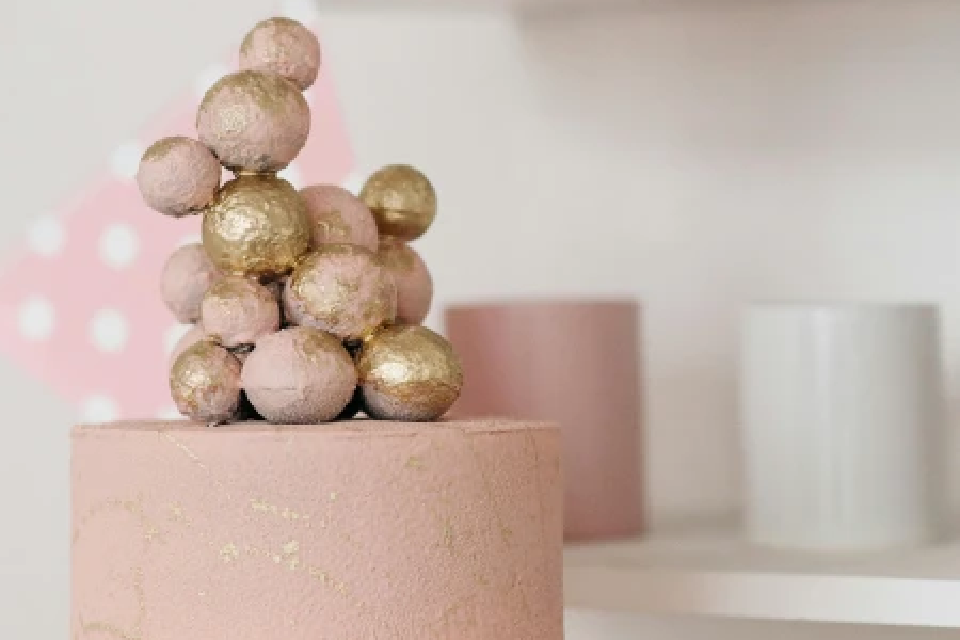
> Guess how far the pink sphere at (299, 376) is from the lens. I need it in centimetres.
Close to 128.8 cm.
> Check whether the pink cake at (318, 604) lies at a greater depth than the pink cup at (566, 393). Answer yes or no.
No
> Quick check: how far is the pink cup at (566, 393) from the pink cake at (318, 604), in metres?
I get 0.295 m.
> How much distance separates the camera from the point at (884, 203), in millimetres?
Estimated at 1595 mm.
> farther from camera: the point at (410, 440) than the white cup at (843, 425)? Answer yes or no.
No
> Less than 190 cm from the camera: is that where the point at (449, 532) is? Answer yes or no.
Yes
